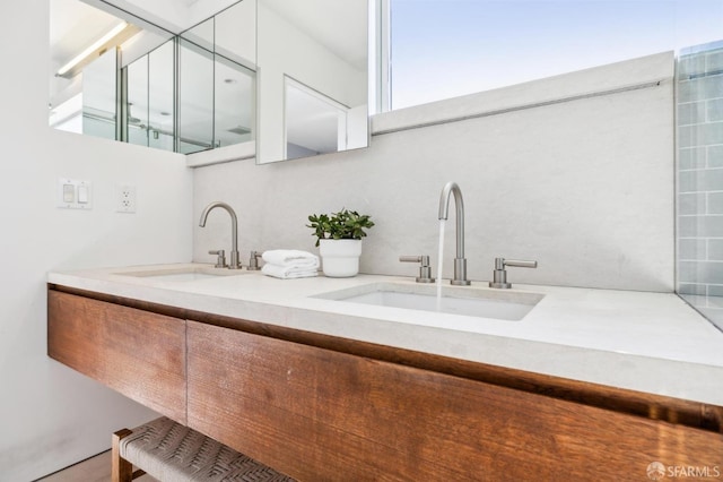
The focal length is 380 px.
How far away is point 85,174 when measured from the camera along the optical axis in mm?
1511

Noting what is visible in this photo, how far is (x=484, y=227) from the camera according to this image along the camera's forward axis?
1115mm

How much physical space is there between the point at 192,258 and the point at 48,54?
3.26ft

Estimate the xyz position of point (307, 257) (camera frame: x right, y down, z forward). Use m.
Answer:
(-0.18, 0.05, 1.25)

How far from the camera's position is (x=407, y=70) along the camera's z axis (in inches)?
54.0

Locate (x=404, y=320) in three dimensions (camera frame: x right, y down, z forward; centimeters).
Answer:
(7, 12, 57)

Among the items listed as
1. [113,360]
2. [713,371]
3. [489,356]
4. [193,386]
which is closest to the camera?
[713,371]

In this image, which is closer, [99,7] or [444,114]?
[444,114]

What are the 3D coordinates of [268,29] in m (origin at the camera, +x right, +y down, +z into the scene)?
(-0.40, -0.91, 1.63)

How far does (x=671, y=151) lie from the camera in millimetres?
888

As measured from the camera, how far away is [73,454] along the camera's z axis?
146 cm

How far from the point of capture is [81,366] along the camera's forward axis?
47.2 inches

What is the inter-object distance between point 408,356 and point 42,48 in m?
1.76

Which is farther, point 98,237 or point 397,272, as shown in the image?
point 98,237

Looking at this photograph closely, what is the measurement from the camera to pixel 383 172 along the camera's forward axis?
1.30m

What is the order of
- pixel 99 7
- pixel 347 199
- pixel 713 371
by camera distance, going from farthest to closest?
pixel 99 7
pixel 347 199
pixel 713 371

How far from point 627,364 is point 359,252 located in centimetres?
87

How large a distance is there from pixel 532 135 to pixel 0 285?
1795mm

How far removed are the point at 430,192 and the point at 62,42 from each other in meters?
1.61

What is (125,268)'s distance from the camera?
155 centimetres

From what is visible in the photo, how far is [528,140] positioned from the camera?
41.4 inches

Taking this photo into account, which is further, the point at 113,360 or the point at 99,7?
the point at 99,7

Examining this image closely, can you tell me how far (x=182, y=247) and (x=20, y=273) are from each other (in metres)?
0.63
